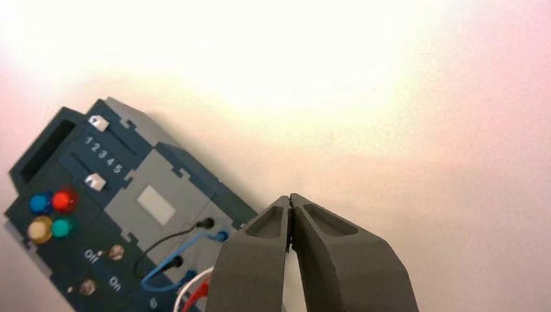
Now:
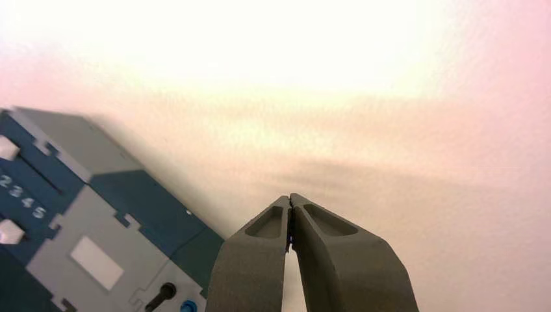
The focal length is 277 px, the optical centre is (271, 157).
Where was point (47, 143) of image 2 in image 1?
[128, 121]
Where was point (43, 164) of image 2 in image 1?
[124, 135]
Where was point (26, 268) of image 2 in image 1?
[104, 210]
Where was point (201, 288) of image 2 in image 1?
[232, 221]
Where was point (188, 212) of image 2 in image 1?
[220, 180]
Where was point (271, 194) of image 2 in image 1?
[283, 170]
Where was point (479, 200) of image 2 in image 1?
[441, 172]
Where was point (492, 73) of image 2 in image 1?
[444, 81]
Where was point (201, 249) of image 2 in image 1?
[231, 201]
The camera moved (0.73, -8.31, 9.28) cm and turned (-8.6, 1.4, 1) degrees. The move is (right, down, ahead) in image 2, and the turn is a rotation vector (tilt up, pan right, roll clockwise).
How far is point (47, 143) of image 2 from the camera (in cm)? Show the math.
Same point in image 1: (128, 121)
Lens distortion: small
Corrected for the turn = (128, 121) rotated by (8.6, -1.4, -1) degrees = (114, 79)
Shift in x = 114 − 47 = 67 px
Pixels from centre = 114 − 271 = -157 px
Depth = (focal length × move right − pixels from centre × move ahead) ÷ shift = (277 × 0.73 − (-157) × 9.28) ÷ 67 = (202.21 − (-1456.96)) ÷ 67 = 1659.17 ÷ 67 = 24.8 cm
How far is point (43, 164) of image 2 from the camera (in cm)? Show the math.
Same point in image 1: (124, 135)
Lens distortion: small
Corrected for the turn = (124, 135) rotated by (8.6, -1.4, -1) degrees = (111, 94)
Shift in y = 94 − 164 = -70 px
Pixels from centre = 94 − 157 = -63 px
Depth = (focal length × move down − pixels from centre × move ahead) ÷ shift = (277 × (-8.31) − (-63) × 9.28) ÷ (-70) = (-2301.87 − (-584.64)) ÷ (-70) = -1717.23 ÷ (-70) = 24.5 cm
